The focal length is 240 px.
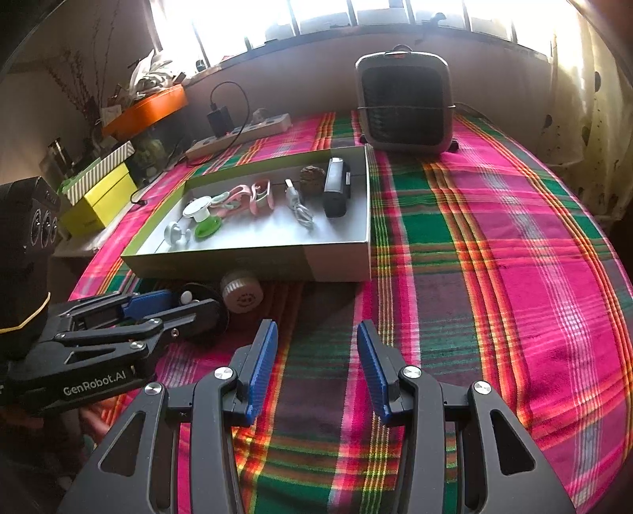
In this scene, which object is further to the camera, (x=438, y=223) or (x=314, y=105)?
(x=314, y=105)

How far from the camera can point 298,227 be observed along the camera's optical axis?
211mm

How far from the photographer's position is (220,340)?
15.3 cm

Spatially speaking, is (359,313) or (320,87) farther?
(320,87)

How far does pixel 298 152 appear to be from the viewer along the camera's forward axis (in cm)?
34.3

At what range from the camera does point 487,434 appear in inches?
1.67

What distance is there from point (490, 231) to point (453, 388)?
151 mm

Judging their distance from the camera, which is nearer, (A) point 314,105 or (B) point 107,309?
(B) point 107,309

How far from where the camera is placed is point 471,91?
0.380m

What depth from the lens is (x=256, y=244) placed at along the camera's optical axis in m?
0.209

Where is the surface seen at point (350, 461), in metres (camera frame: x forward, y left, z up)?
(0.089, -0.017, -0.095)

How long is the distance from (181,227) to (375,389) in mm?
281

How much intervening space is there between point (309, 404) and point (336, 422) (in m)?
0.018

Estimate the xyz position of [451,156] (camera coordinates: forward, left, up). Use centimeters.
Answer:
(25.1, -17.4, 13.7)

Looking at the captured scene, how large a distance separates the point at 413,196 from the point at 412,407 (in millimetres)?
193

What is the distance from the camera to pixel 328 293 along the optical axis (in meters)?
0.161

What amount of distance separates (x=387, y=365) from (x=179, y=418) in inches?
3.03

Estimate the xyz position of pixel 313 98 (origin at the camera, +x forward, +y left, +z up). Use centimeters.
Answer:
(50.3, 0.3, 41.4)

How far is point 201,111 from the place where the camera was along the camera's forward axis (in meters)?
0.563

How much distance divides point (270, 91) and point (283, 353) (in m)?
0.629

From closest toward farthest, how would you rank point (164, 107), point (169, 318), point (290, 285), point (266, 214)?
point (169, 318)
point (290, 285)
point (266, 214)
point (164, 107)

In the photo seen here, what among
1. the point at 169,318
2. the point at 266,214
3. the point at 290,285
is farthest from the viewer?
the point at 266,214

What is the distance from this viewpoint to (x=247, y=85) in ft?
1.643
